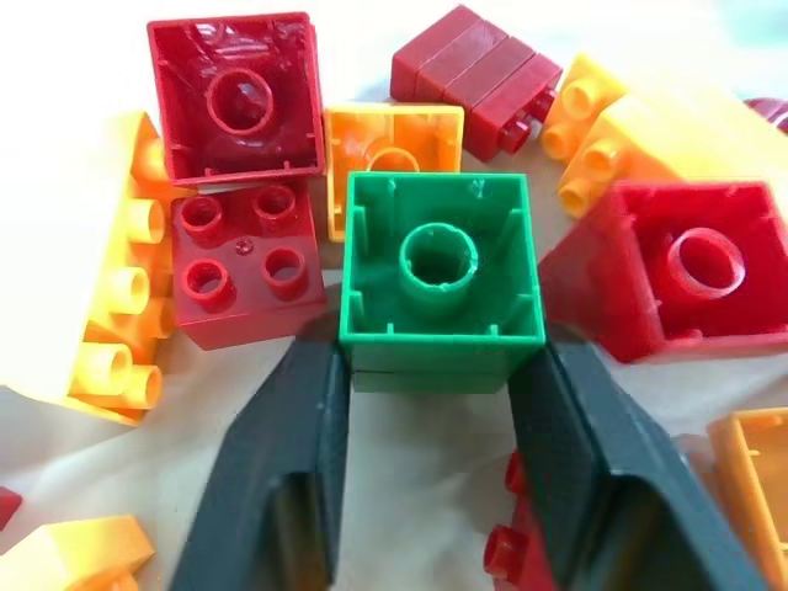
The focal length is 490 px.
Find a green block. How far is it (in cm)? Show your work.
Pixel: (441, 310)
Edges: (441, 390), (444, 174)
Apparent size = √((444 - 441)² + (390 - 174)²) = 216 px
Actual size ≈ 4.0 cm
Depth = focal length · actual size / apparent size = 490 · 4.0 / 216 = 9.1 cm
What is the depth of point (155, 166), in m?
0.100
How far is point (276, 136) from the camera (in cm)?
10.4
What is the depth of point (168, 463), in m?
0.104
